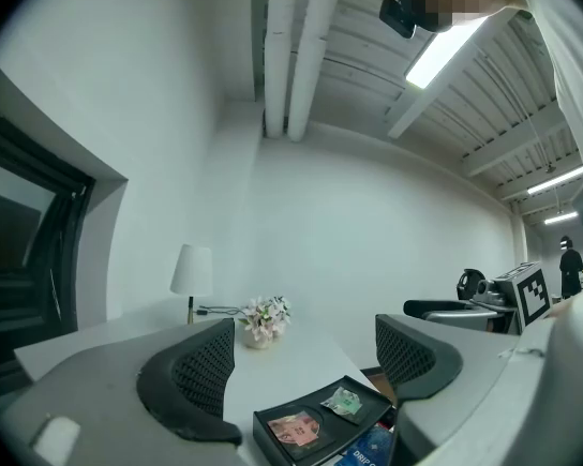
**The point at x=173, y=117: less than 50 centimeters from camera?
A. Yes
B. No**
B. No

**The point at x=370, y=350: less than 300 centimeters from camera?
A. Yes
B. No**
A. Yes

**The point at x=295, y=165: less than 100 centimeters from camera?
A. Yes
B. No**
B. No

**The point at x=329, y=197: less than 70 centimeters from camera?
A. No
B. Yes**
A. No

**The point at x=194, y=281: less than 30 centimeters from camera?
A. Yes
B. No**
B. No

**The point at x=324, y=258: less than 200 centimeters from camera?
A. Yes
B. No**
A. Yes

